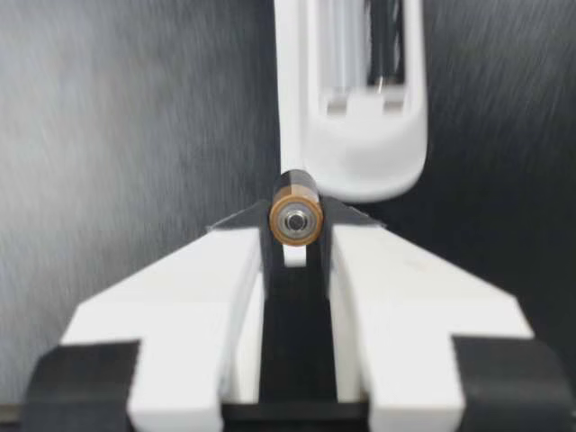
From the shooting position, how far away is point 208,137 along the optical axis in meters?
0.23

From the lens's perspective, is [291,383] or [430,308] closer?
[430,308]

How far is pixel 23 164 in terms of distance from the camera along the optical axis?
23.7 centimetres

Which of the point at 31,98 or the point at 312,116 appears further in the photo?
the point at 31,98

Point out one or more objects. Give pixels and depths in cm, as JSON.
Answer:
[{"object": "remote", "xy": [360, 153], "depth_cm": 21.4}]

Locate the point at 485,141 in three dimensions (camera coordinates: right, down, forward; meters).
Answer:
(0.080, -0.033, 0.229)

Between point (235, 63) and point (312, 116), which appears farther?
point (235, 63)

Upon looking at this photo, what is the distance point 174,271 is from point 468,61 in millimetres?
186

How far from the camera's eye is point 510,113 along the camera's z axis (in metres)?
0.23

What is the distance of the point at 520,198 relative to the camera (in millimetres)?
229

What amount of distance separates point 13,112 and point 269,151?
10.7 cm

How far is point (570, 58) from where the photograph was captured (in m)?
0.23

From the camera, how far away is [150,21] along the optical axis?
0.762 feet

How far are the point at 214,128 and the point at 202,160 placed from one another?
0.55 inches

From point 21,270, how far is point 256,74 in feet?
0.41

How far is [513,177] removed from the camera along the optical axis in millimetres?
229

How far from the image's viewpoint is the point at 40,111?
23.6 cm

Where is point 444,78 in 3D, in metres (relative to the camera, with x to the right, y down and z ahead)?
(0.063, -0.058, 0.228)
